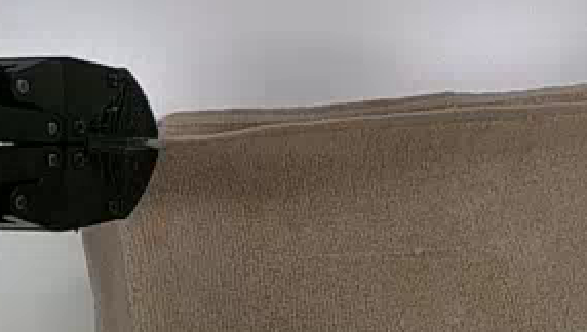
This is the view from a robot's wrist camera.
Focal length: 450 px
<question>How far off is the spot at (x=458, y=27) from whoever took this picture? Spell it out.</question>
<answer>three hundred thirteen millimetres</answer>
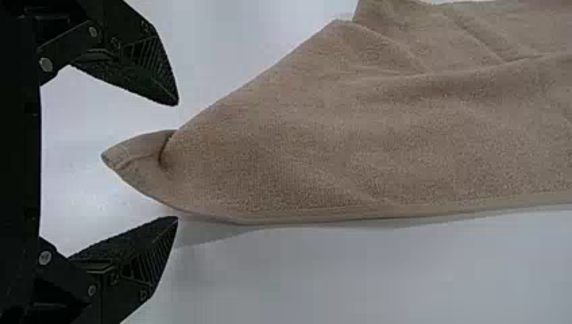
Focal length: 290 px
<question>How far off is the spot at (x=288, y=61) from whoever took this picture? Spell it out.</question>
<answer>three hundred fourteen millimetres</answer>
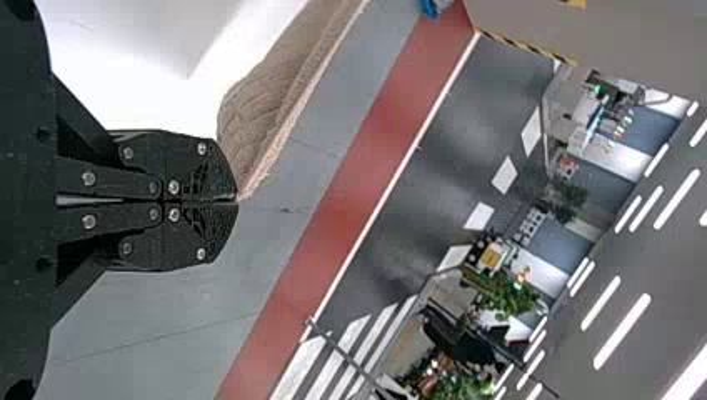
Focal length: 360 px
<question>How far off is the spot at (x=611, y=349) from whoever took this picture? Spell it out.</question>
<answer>four thousand nine hundred thirty millimetres</answer>
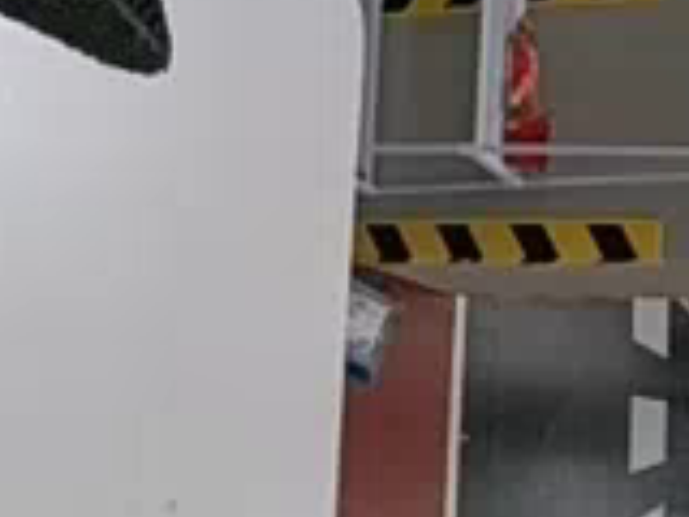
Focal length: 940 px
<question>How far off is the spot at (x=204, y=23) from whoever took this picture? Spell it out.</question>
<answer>five hundred five millimetres</answer>
